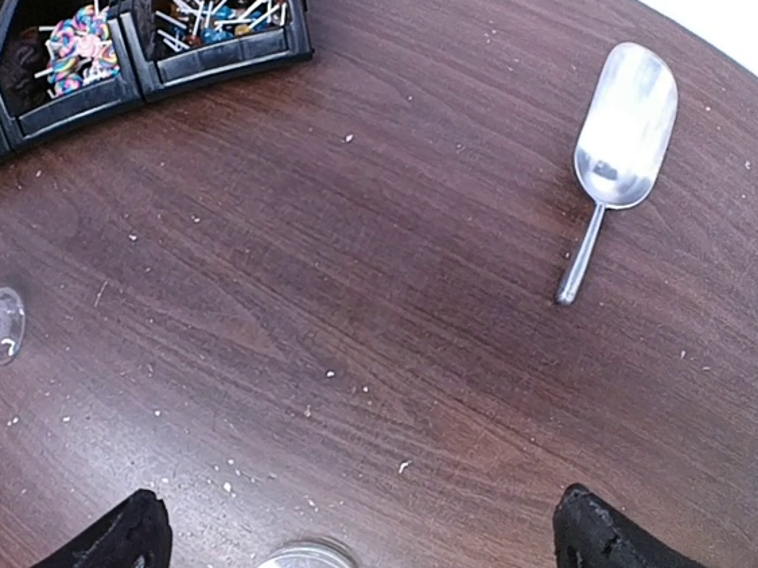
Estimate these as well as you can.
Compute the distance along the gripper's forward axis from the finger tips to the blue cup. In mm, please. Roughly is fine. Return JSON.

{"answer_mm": null}

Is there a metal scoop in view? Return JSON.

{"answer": true}

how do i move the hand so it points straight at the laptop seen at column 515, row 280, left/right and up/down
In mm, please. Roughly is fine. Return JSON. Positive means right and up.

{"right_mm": null, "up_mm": null}

